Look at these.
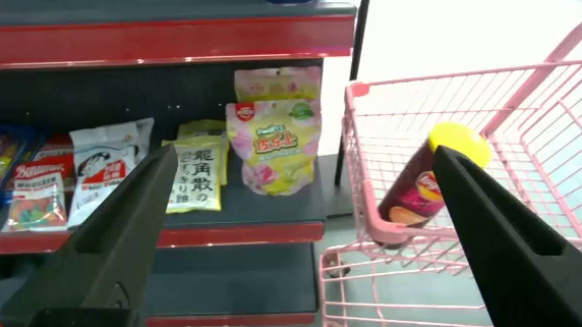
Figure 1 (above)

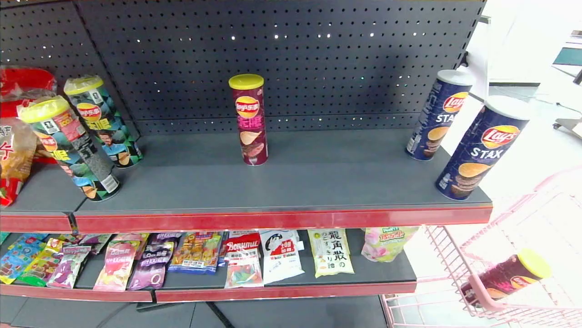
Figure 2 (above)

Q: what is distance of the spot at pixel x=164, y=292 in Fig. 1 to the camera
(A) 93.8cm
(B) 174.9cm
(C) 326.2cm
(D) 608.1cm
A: (A) 93.8cm
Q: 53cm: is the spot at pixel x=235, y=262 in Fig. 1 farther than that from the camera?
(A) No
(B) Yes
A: (B) Yes
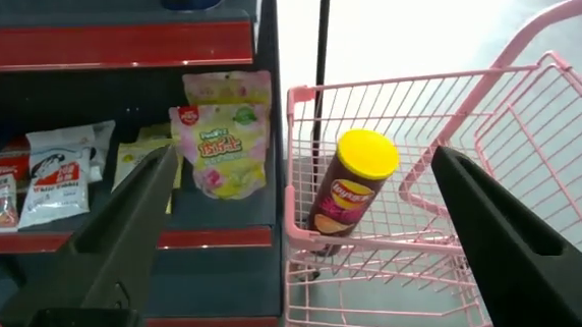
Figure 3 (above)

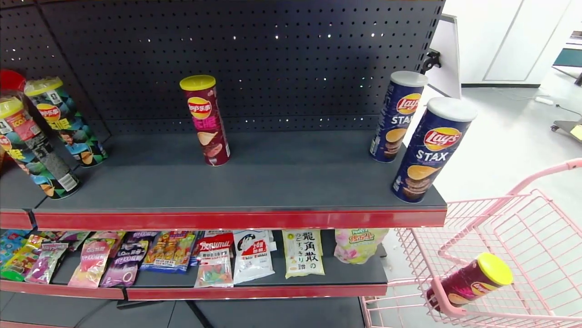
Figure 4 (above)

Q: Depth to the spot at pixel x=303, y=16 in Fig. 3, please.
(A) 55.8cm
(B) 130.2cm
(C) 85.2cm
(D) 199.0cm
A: (D) 199.0cm
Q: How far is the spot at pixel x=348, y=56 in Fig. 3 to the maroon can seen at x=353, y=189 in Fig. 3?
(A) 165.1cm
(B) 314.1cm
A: (A) 165.1cm
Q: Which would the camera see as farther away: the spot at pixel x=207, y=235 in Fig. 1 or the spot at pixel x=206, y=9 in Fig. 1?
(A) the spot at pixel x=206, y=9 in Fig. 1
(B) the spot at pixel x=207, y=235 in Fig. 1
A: (B) the spot at pixel x=207, y=235 in Fig. 1
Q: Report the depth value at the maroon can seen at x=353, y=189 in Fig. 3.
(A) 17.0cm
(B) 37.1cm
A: (B) 37.1cm
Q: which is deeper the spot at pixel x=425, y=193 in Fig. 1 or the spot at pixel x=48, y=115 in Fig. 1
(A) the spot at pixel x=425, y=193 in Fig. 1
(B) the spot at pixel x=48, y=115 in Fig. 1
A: (B) the spot at pixel x=48, y=115 in Fig. 1
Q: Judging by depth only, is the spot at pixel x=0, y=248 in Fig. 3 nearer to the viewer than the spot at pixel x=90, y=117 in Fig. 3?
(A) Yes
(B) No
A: (A) Yes
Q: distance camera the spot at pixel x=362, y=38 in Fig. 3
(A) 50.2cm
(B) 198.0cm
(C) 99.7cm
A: (B) 198.0cm
